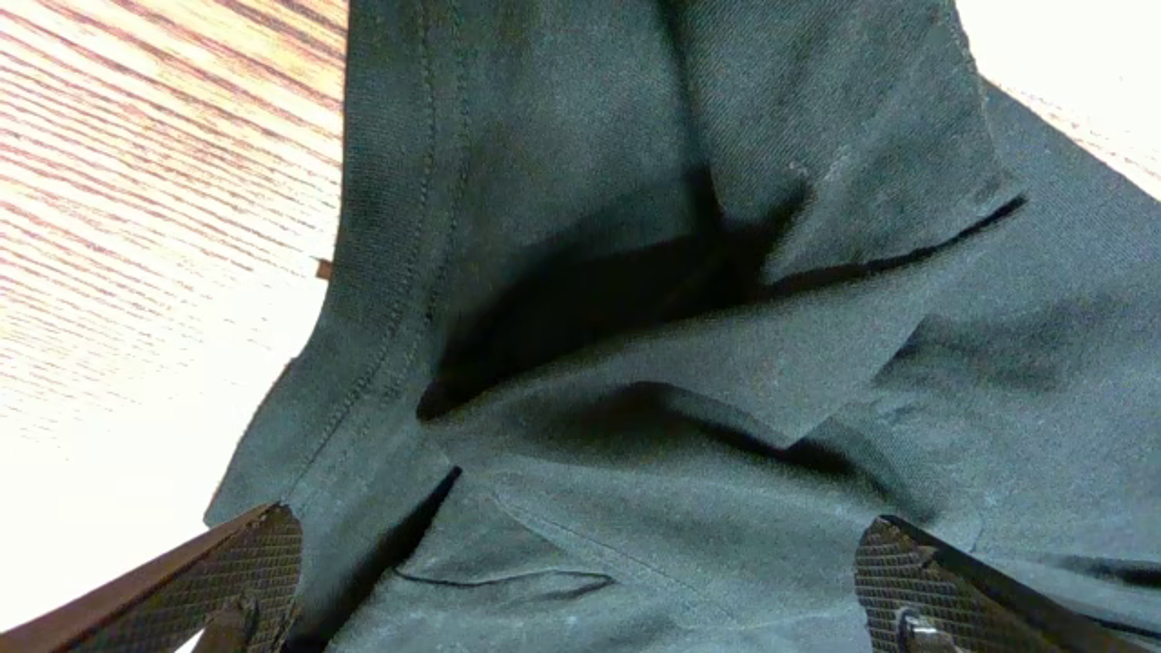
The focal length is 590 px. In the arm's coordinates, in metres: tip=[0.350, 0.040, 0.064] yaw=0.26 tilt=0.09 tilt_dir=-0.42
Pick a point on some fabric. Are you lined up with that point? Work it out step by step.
Fabric: at (744, 298)
Spot straight below the gripper: (563, 331)
Error right in the image ≈ 0.046 m
Error up in the image ≈ 0.010 m
Image right, in the arm's axes = (cos(yaw), sin(yaw)) = (cos(0.26), sin(0.26)) = (0.966, 0.257)
Image up, in the arm's axes = (-sin(yaw), cos(yaw)) = (-0.257, 0.966)
Move = error right × image right + error up × image up = 0.046 × (0.966, 0.257) + 0.010 × (-0.257, 0.966) = (0.042, 0.021) m
New position = tip + move = (0.350, 0.040) + (0.042, 0.021) = (0.392, 0.061) m
Length of the move = √(0.042² + 0.021²) = 0.047 m
Lined up (within 0.02 m)? 0.047 ≥ 0.02, so no
